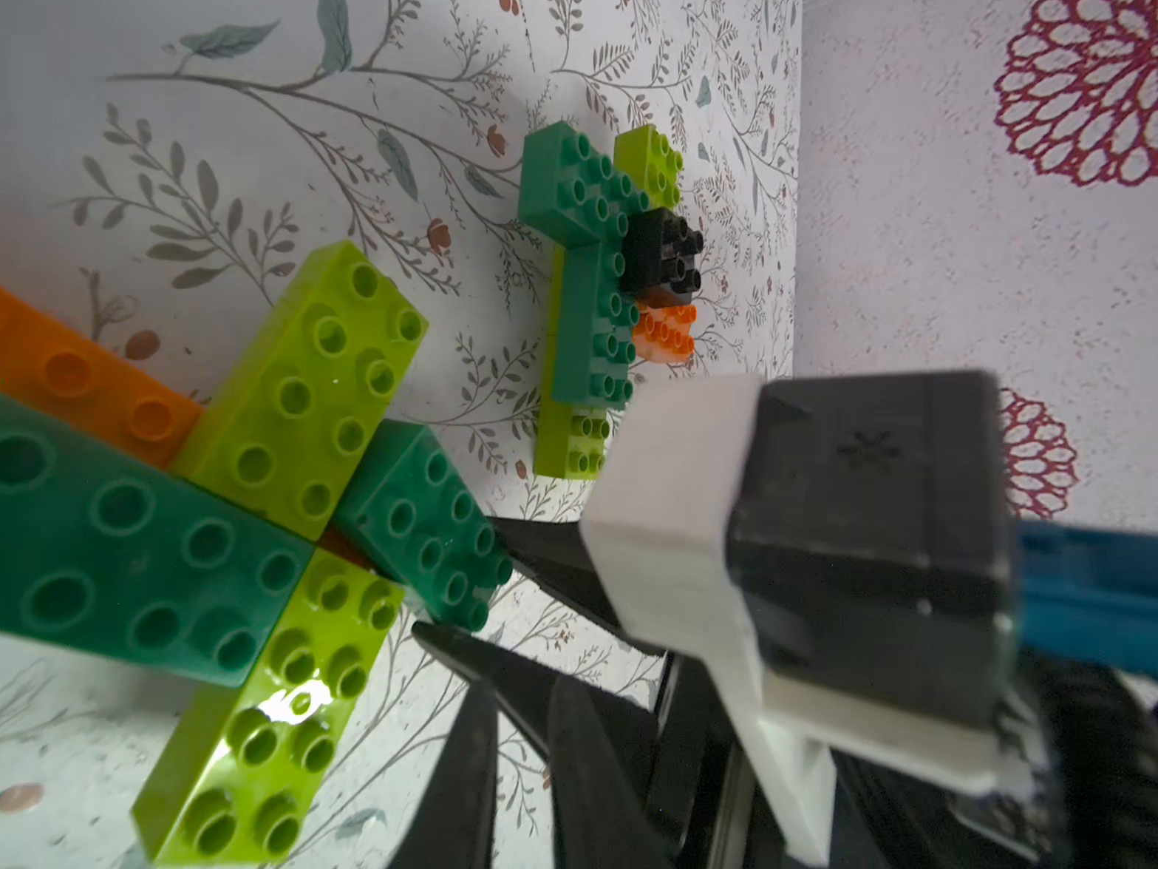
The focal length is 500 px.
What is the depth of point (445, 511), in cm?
13.6
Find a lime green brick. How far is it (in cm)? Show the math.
Pixel: (278, 441)
Endpoints: (242, 507), (370, 264)
Size in the image = √((370 - 242)² + (507 - 264)²) = 275 px
Physical size ≈ 6.1 cm
Distance = focal length × physical size / size in the image = 500 × 6.1 / 275 = 11.1 cm
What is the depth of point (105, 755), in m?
0.119
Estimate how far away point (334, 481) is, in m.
0.118
